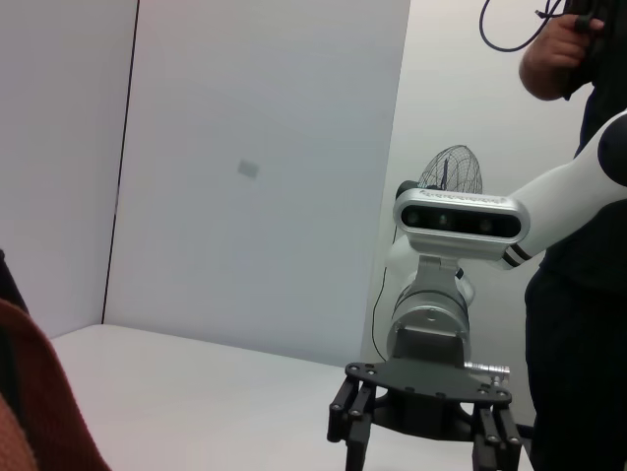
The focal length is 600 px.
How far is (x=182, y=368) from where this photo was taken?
0.756 metres

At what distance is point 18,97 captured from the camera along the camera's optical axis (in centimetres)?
65.2

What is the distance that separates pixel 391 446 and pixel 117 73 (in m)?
0.606

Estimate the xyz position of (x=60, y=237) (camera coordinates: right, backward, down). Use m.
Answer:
(-0.325, -0.773, 0.003)

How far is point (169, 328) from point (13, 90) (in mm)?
409

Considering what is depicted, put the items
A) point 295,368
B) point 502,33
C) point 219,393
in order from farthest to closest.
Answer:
point 502,33 → point 295,368 → point 219,393

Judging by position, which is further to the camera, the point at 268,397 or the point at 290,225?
the point at 290,225

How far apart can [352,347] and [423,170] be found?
136.3 cm

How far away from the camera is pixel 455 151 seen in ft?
6.939

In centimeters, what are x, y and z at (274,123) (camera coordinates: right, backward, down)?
(-5.6, -85.8, -16.0)

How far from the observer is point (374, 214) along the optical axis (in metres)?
0.853

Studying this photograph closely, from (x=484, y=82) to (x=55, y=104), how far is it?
1.666m

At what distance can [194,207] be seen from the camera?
0.888 meters

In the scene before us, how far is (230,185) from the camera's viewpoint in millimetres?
876

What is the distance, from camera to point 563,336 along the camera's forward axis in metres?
0.912

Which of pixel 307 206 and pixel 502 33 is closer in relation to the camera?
pixel 307 206

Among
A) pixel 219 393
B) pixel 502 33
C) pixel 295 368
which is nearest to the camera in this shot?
pixel 219 393

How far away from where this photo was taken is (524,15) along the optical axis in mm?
2025

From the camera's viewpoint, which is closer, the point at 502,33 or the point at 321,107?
the point at 321,107

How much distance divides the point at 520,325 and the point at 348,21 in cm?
159.4

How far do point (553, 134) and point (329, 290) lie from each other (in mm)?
1497

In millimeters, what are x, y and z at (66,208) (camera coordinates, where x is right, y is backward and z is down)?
(-319, -776, -35)

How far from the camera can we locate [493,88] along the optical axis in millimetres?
2075
